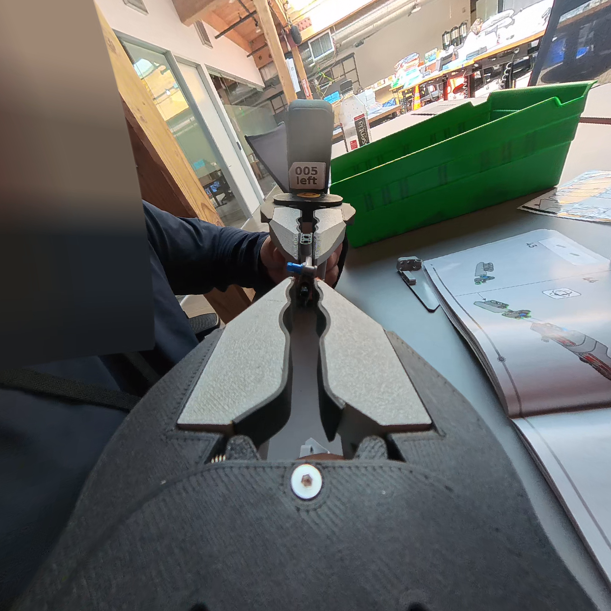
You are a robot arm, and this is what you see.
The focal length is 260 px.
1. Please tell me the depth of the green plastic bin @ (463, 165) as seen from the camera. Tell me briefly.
I'd estimate 309 millimeters.
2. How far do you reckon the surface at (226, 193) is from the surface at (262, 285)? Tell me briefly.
They're about 4859 millimeters apart.
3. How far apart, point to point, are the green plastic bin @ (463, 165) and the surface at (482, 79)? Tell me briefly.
5065 millimeters or so.
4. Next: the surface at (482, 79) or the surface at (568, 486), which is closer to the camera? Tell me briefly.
Should be the surface at (568, 486).
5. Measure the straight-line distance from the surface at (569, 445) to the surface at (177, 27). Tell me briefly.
Best guess: 5503 millimeters.
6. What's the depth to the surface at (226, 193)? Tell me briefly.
The camera is 4636 millimeters from the surface at (226, 193).
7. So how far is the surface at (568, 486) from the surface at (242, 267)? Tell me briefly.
403 millimeters or so.
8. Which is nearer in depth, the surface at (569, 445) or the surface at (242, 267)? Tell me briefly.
Should be the surface at (569, 445).
